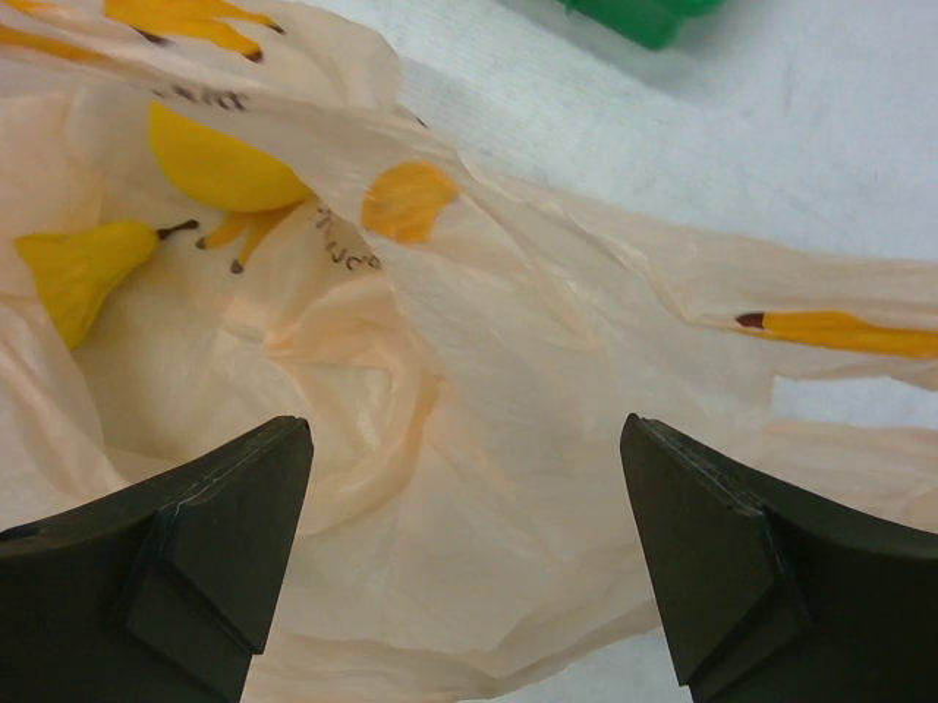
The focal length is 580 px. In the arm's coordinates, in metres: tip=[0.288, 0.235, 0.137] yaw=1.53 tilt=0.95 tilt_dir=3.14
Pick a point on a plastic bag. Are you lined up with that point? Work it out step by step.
Plastic bag: pixel (460, 596)
Spot straight below the gripper: (474, 410)
Error right in the image: about -0.006 m
Error up in the image: about -0.082 m
Image right, in the arm's axes = (cos(yaw), sin(yaw)) = (cos(1.53), sin(1.53)) = (0.041, 0.999)
Image up, in the arm's axes = (-sin(yaw), cos(yaw)) = (-0.999, 0.041)
Move = error right * image right + error up * image up = -0.006 * (0.041, 0.999) + (-0.082) * (-0.999, 0.041) = (0.082, -0.009) m
Goal = tip + move = (0.288, 0.235) + (0.082, -0.009) = (0.370, 0.226) m
Length of the move = sqrt(0.082^2 + (-0.009)^2) = 0.082 m
Lined up (within 0.02 m)? 0.082 >= 0.02, so no
